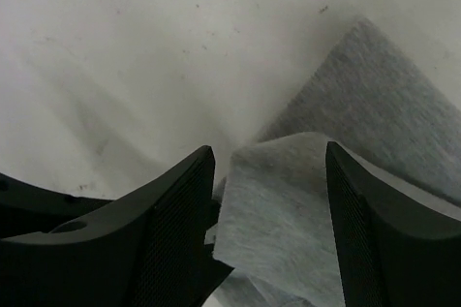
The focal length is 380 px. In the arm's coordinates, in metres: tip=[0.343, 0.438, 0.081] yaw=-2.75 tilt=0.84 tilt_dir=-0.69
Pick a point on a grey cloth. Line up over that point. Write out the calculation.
Grey cloth: pixel (369, 100)
Going straight down, the gripper lands at: (284, 144)
Gap right in the picture ≈ 0.025 m
Gap up in the picture ≈ 0.014 m
Picture right, in the arm's axes = (cos(yaw), sin(yaw)) = (cos(-2.75), sin(-2.75)) = (-0.924, -0.382)
Picture up, in the arm's axes = (-sin(yaw), cos(yaw)) = (0.382, -0.924)
Move = gap right · picture right + gap up · picture up = 0.025 · (-0.924, -0.382) + 0.014 · (0.382, -0.924) = (-0.018, -0.022) m
New position = tip + move = (0.343, 0.438) + (-0.018, -0.022) = (0.325, 0.416) m
Length of the move = √((-0.018)² + (-0.022)²) = 0.028 m
Lined up before moving (within 0.02 m)? 0.028 ≥ 0.02, so no
